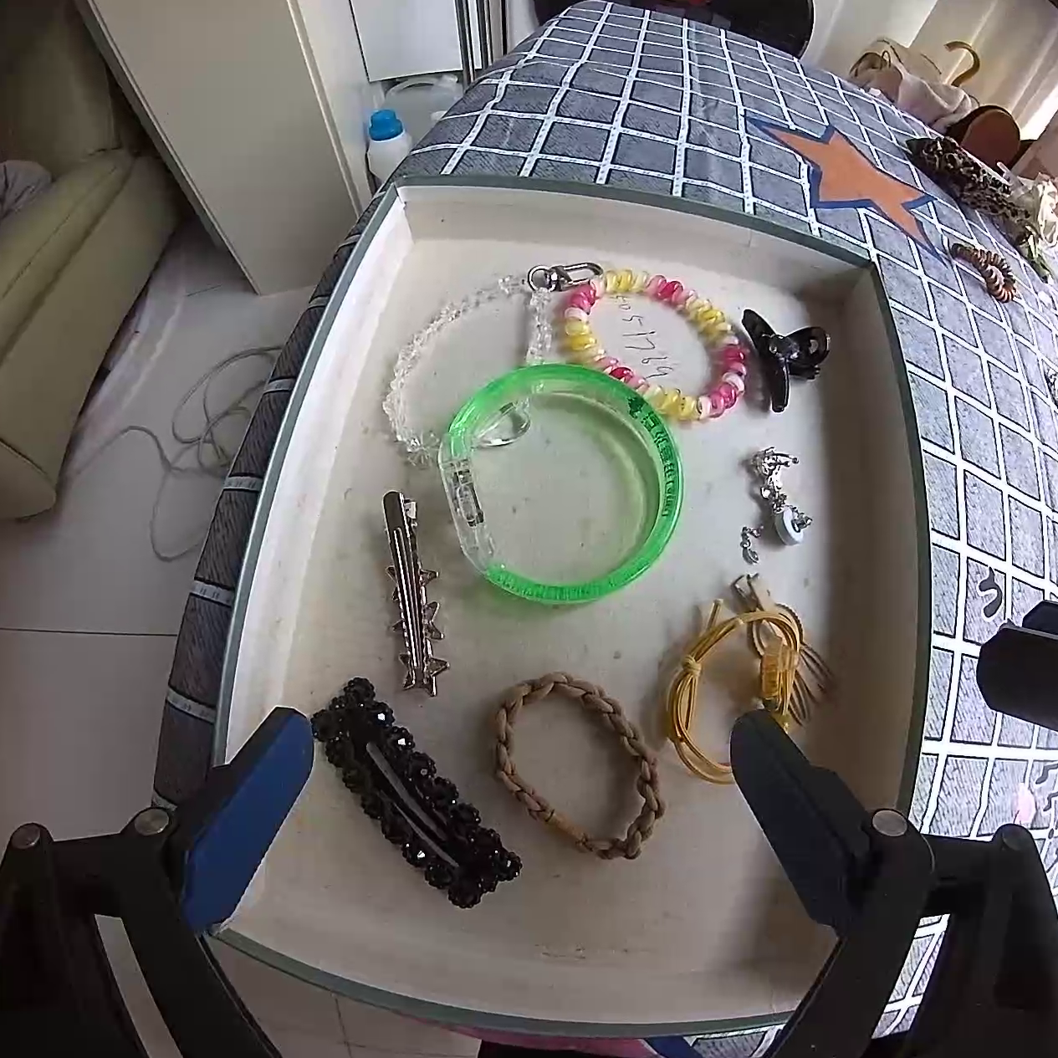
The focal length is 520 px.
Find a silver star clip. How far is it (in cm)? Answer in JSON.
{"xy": [416, 605], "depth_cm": 15.7}
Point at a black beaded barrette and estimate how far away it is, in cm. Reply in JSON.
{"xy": [416, 806], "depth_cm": 14.6}
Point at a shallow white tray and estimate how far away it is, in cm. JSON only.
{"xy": [432, 214], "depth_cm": 18.6}
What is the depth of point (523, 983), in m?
0.13
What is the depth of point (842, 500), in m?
0.17
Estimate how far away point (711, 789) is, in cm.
14.9
